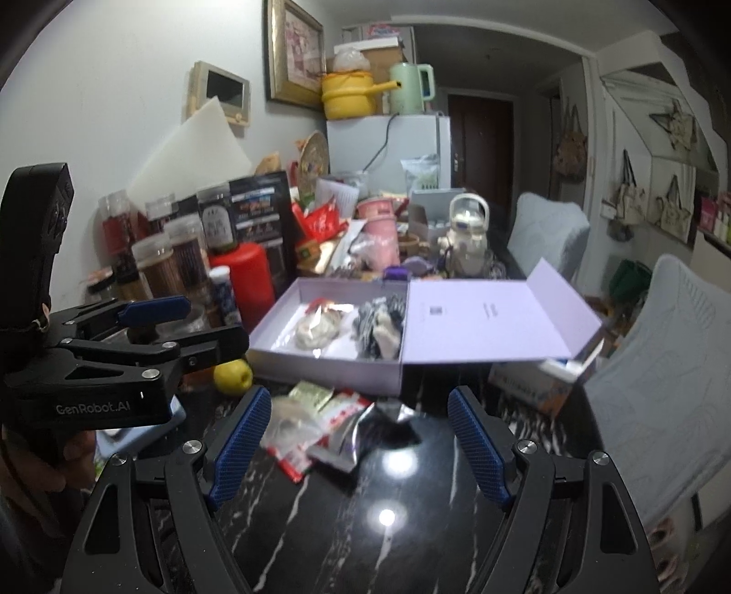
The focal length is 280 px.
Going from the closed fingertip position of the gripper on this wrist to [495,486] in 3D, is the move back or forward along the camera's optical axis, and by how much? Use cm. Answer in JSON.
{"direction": "back", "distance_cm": 6.4}

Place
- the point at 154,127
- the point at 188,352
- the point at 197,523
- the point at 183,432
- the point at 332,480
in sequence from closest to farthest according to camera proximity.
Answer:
the point at 197,523, the point at 188,352, the point at 332,480, the point at 183,432, the point at 154,127

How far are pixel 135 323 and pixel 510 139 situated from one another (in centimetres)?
417.4

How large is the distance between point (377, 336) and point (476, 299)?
17.2cm

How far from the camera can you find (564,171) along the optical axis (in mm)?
1574

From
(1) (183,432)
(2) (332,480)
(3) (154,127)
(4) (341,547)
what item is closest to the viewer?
(4) (341,547)

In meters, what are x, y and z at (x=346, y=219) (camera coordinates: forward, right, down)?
(0.659, -0.031, -0.224)

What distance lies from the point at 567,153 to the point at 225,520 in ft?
8.532

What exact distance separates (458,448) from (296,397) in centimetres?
21.0

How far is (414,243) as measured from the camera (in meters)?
0.656

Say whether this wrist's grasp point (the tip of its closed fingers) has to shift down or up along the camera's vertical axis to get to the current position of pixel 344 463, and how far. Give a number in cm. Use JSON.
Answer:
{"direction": "down", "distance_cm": 10.7}

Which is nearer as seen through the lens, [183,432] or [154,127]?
[183,432]

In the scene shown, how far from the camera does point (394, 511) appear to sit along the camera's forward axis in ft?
0.729

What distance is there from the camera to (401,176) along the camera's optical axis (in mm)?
1042

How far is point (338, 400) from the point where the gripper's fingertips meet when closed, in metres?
0.234

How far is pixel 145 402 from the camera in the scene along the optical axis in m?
0.074

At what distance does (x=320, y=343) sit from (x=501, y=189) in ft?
12.765

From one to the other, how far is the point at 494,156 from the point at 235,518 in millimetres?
4162

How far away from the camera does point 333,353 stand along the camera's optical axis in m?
0.433

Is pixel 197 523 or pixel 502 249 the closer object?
pixel 197 523

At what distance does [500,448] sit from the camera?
7.3 cm

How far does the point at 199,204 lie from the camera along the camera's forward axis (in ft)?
1.232

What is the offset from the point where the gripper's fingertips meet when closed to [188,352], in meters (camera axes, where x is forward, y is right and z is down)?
(-0.023, -0.076, -0.018)

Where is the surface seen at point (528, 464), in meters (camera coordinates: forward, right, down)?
(0.063, 0.050, 0.045)

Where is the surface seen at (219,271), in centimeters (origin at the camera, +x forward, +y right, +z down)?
(38.2, -20.9, -6.0)

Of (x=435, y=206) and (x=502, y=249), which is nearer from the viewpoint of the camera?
(x=435, y=206)

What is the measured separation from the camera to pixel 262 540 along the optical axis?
0.192m
